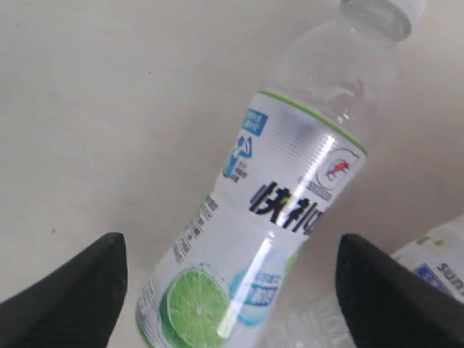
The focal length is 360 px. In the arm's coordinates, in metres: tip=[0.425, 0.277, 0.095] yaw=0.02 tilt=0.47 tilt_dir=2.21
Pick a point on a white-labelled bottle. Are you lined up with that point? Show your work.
White-labelled bottle: at (443, 262)
Spot straight below the gripper: (264, 230)
Offset right in the image ≈ 0.081 m
Offset up in the image ≈ -0.010 m
Image right, in the arm's axes = (cos(yaw), sin(yaw)) = (cos(0.02), sin(0.02)) = (1.000, 0.020)
Image up, in the arm's axes = (-sin(yaw), cos(yaw)) = (-0.020, 1.000)
Move = offset right × image right + offset up × image up = 0.081 × (1.000, 0.020) + (-0.010) × (-0.020, 1.000) = (0.081, -0.008) m
Target = tip + move = (0.425, 0.277) + (0.081, -0.008) = (0.506, 0.269) m
Length of the move = √(0.081² + (-0.008)²) = 0.081 m
Lined up (within 0.02 m)? 0.081 ≥ 0.02, so no
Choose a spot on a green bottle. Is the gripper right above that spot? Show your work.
Green bottle: at (289, 196)
Spot straight below the gripper: (264, 230)
Offset right in the image ≈ 0.012 m
Offset up in the image ≈ 0.018 m
Image right, in the arm's axes = (cos(yaw), sin(yaw)) = (cos(0.02), sin(0.02)) = (1.000, 0.020)
Image up, in the arm's axes = (-sin(yaw), cos(yaw)) = (-0.020, 1.000)
Move = offset right × image right + offset up × image up = 0.012 × (1.000, 0.020) + 0.018 × (-0.020, 1.000) = (0.012, 0.018) m
Target = tip + move = (0.425, 0.277) + (0.012, 0.018) = (0.437, 0.295) m
Length of the move = √(0.012² + 0.018²) = 0.022 m
Lined up (within 0.02 m)? 0.022 ≥ 0.02, so no
